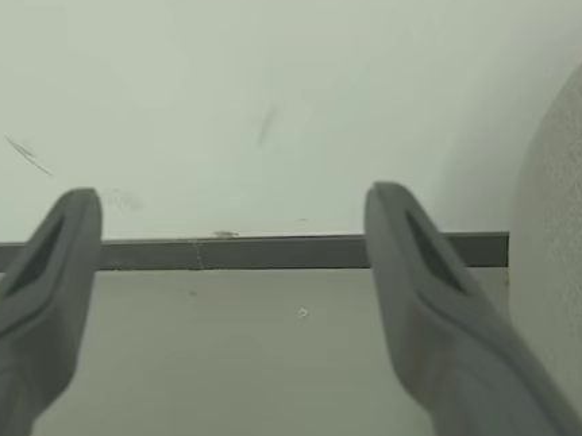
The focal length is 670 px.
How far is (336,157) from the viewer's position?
0.621m

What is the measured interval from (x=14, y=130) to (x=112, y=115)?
110 millimetres

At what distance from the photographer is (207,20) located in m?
0.530

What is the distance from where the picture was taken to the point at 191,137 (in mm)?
617

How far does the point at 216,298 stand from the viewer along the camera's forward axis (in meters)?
0.710

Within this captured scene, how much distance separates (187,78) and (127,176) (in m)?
0.140

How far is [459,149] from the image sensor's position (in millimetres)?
602

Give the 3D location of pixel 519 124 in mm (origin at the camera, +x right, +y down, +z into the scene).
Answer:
(188, -79, 579)

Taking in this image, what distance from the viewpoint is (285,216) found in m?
0.682

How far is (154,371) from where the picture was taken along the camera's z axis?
2.129ft

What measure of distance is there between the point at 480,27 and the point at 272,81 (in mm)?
168

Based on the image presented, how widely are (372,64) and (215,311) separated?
12.02 inches

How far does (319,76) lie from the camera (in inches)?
22.05

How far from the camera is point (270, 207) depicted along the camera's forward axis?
67.2 cm

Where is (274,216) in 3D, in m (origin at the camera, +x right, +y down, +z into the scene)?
(-0.016, -0.002, 0.683)

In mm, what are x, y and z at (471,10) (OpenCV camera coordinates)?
(134, -155, 508)

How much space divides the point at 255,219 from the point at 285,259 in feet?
0.201

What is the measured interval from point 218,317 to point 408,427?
21.7cm
